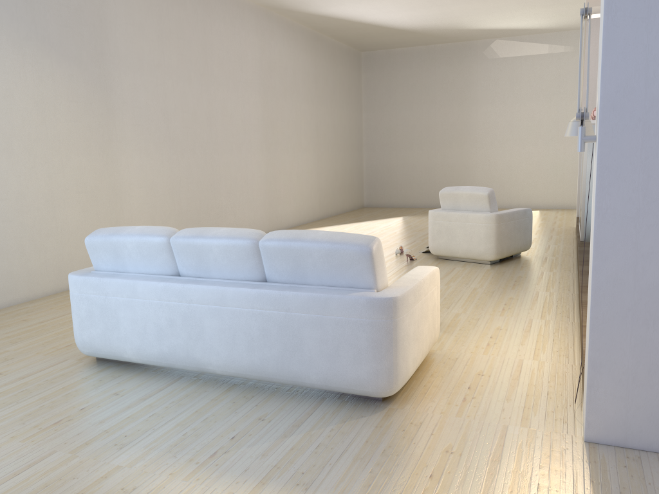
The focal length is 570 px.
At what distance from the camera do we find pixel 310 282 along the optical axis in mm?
2981

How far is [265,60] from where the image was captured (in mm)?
9088

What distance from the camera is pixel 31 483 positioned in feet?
7.38

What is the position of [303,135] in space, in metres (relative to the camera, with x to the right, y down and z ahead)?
(-0.48, -2.05, 10.46)

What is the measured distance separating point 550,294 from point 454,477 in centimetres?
312

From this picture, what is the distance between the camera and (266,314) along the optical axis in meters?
2.96

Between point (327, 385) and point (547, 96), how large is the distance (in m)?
10.6

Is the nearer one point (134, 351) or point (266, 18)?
point (134, 351)

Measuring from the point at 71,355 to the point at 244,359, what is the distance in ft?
4.64

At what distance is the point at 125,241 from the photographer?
132 inches

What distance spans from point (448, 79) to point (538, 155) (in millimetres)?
2553

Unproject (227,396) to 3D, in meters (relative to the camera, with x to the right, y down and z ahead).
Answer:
(-0.54, 0.79, 3.02)

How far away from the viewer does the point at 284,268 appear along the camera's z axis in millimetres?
3003

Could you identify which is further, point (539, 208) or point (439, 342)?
point (539, 208)

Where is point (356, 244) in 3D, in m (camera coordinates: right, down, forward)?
(0.13, -0.01, 2.81)

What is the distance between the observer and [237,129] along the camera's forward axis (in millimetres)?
8397

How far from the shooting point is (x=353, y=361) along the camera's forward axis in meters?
2.81

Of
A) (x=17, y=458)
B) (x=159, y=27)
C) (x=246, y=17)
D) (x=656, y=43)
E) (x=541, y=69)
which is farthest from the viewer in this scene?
(x=541, y=69)

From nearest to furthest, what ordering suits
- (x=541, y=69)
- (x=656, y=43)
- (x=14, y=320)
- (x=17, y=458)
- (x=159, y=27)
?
(x=656, y=43), (x=17, y=458), (x=14, y=320), (x=159, y=27), (x=541, y=69)

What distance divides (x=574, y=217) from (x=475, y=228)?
5069mm

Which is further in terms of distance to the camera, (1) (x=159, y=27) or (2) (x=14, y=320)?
(1) (x=159, y=27)

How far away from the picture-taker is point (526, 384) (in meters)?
3.06

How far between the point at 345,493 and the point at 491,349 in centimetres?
180
